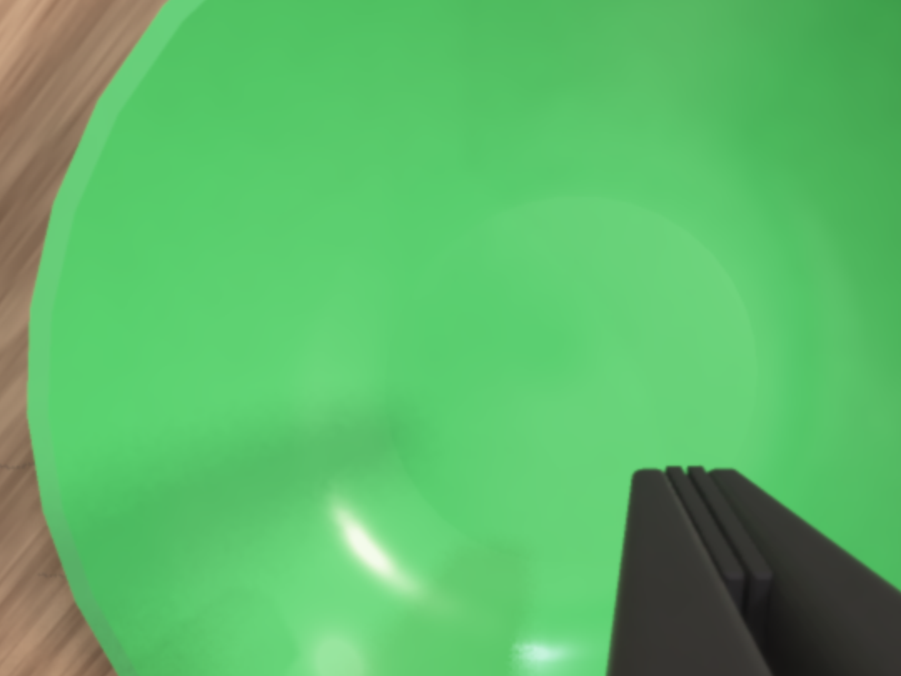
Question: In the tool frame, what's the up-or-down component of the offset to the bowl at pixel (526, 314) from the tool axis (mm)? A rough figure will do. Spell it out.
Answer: Up by seventeen millimetres.

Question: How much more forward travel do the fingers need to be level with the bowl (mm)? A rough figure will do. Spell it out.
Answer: Fifty-seven millimetres.

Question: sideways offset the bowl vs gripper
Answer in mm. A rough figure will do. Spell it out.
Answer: Left by twenty millimetres.

